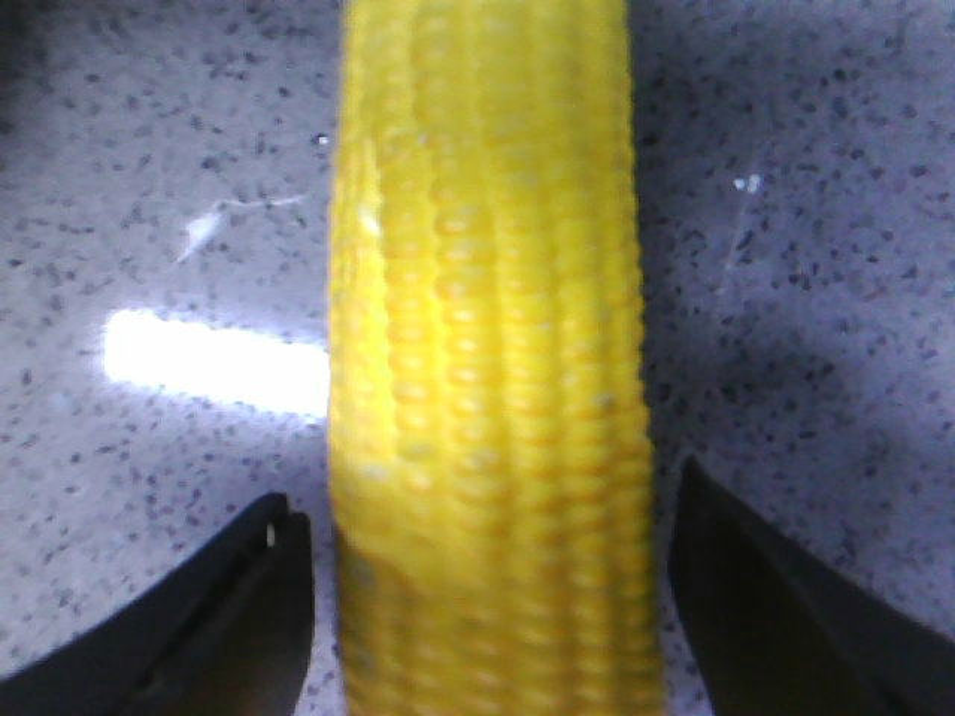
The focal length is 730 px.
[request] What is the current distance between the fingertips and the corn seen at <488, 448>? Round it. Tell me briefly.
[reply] Distance from the claw tips to the corn seen at <488, 448> is estimated at 3cm.
